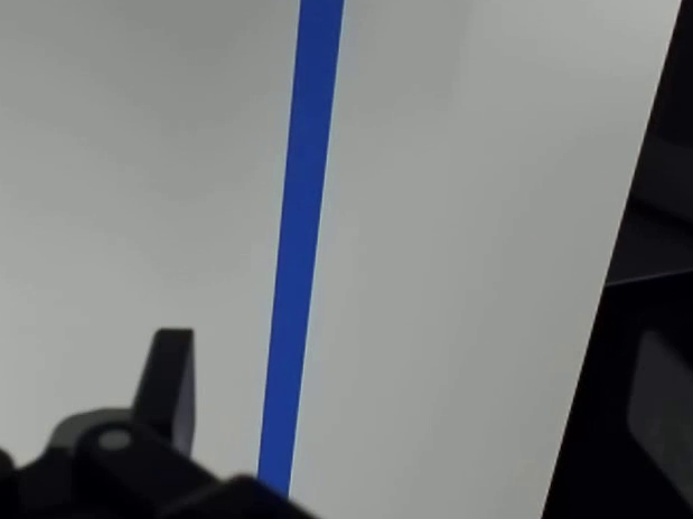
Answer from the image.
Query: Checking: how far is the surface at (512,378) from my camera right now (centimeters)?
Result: 57.1
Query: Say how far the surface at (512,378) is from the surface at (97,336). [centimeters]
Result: 29.4
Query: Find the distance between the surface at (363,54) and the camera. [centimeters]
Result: 41.5
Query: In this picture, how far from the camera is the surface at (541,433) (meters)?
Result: 0.615
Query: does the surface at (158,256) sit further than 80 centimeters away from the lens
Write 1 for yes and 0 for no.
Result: 0
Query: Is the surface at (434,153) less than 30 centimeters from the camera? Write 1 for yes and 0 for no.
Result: 0
